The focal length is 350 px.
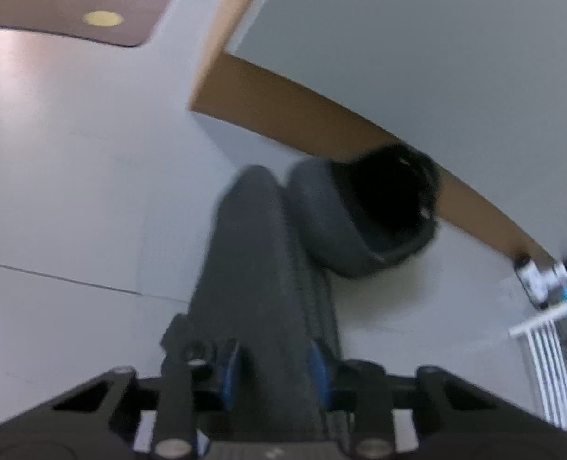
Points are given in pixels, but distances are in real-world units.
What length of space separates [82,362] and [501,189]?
0.606 m

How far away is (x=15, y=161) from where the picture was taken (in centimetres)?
23.0

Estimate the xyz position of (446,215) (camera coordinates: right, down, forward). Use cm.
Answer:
(28.6, -3.2, 56.0)

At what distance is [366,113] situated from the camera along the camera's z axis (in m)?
0.371

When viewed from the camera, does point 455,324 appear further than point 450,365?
Yes

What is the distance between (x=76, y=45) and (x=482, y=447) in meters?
0.502

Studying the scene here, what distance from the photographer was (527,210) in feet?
1.770

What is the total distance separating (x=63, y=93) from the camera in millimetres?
290

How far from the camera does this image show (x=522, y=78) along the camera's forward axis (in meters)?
0.307

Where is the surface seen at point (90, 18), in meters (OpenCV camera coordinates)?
(-0.272, -0.316, 0.370)

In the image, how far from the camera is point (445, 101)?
0.351 metres

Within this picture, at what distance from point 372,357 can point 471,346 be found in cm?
22.9

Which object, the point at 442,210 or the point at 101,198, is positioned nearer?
the point at 101,198

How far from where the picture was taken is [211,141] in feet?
1.182

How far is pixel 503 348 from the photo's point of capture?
1.661 feet

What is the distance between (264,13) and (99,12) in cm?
31.8

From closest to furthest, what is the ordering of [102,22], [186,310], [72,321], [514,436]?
[514,436] < [72,321] < [186,310] < [102,22]

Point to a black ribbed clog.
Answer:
(258, 255)

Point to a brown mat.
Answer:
(22, 0)
